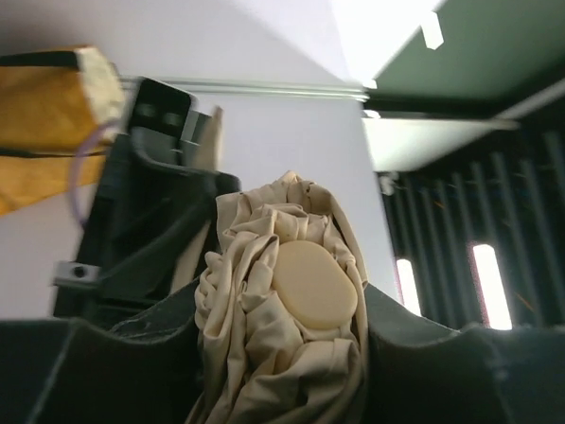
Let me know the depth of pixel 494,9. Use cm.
107.4 cm.
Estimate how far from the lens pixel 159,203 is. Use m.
0.161 m.
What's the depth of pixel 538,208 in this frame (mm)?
1715 mm.
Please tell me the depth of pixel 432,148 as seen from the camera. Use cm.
208.1 cm.
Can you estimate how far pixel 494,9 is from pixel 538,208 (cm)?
104.1 cm.
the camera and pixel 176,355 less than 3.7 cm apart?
No.
